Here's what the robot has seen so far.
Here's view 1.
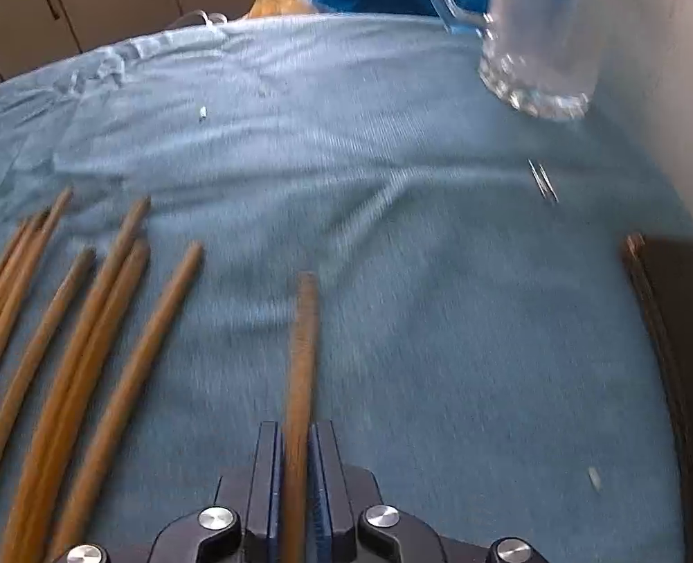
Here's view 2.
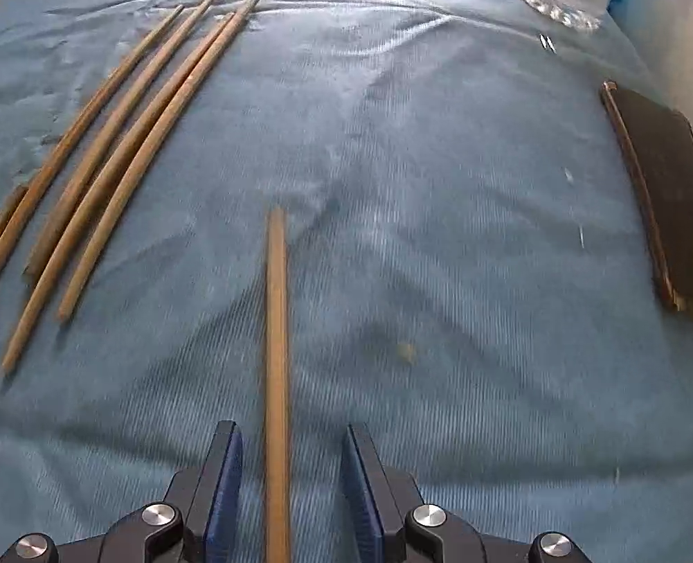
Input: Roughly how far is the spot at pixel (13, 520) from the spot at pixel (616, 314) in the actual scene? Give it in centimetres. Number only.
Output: 24.7
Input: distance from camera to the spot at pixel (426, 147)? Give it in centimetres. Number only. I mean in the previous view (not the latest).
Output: 20.2
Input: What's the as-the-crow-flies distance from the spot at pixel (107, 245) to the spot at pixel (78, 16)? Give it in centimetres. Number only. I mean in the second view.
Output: 26.3
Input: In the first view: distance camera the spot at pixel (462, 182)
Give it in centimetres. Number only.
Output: 18.8
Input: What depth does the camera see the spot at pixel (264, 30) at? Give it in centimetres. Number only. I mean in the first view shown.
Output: 28.8
